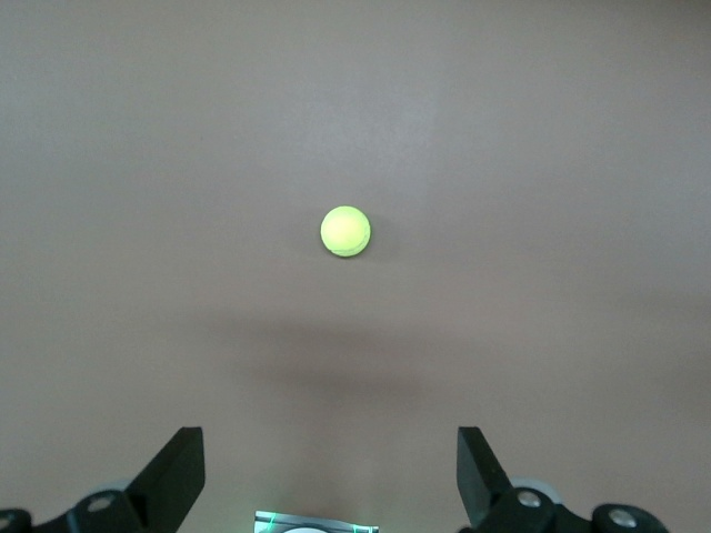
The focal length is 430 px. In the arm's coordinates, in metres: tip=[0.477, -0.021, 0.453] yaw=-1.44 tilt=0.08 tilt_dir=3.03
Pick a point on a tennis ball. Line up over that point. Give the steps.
Tennis ball: pixel (344, 227)
Spot straight below the gripper: (358, 261)
Error right in the image ≈ -0.015 m
Error up in the image ≈ 0.052 m
Image right, in the arm's axes = (cos(yaw), sin(yaw)) = (cos(-1.44), sin(-1.44)) = (0.130, -0.991)
Image up, in the arm's axes = (-sin(yaw), cos(yaw)) = (0.991, 0.130)
Move = error right × image right + error up × image up = -0.015 × (0.130, -0.991) + 0.052 × (0.991, 0.130) = (0.050, 0.022) m
Goal = tip + move = (0.477, -0.021) + (0.050, 0.022) = (0.527, 0.001) m
Length of the move = √(0.050² + 0.022²) = 0.055 m
Lined up before moving (within 0.02 m)? 0.055 ≥ 0.02, so no
